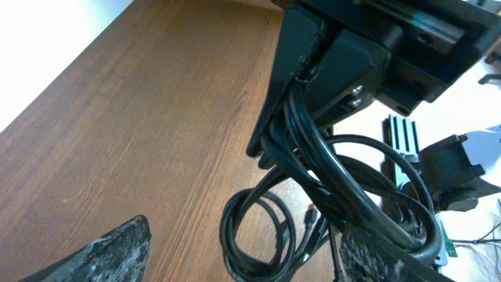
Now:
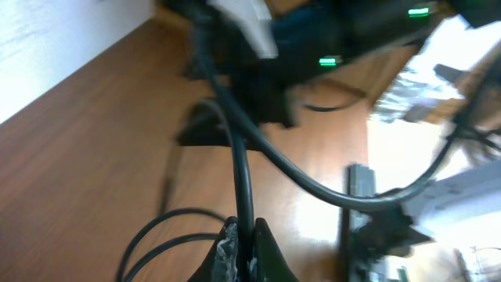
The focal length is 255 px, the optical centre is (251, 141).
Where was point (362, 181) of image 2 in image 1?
[403, 134]
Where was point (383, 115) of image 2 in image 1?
hidden
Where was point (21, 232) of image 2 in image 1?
[57, 218]
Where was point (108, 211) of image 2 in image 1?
[137, 190]
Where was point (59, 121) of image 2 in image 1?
[73, 105]
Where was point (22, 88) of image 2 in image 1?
[30, 74]
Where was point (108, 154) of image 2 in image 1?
[128, 133]
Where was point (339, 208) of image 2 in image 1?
[379, 166]
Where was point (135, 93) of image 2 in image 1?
[145, 67]
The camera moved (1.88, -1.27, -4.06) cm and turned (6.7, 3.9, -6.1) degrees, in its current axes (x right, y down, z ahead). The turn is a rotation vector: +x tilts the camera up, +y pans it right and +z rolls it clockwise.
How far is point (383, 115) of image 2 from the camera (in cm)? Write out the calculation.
Same point in image 1: hidden, so can't triangulate
Depth by eye ≈ 207.9 cm
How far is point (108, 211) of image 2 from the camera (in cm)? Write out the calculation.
Same point in image 1: (137, 190)
Lens distortion: small
Corrected for the turn = (137, 190) rotated by (-6.7, -3.9, 6.1) degrees = (105, 210)
Parallax in x = 105 − 108 = -3 px, too small to triangulate
Depth by eye ≈ 45.4 cm
